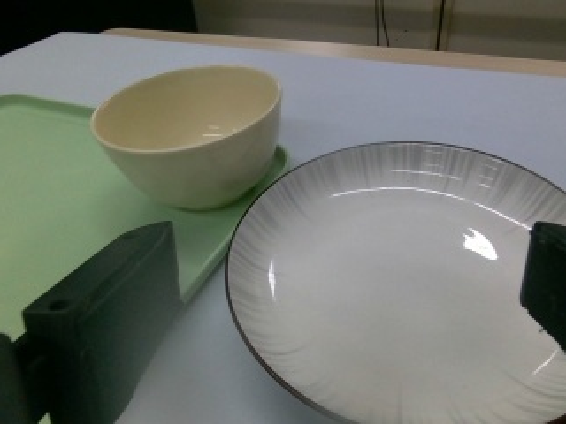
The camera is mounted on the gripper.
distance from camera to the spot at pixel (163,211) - 27.2 cm
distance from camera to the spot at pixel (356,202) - 24.4 cm
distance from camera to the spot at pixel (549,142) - 27.9 cm
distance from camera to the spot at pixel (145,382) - 18.5 cm
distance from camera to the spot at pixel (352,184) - 25.0 cm
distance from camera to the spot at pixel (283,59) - 47.4 cm
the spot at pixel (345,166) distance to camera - 25.0 cm
